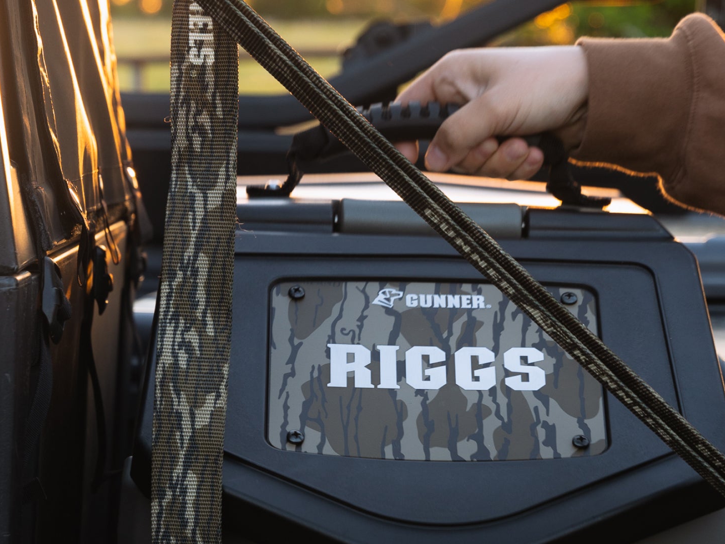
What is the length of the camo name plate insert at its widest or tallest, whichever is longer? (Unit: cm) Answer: 19.1 cm
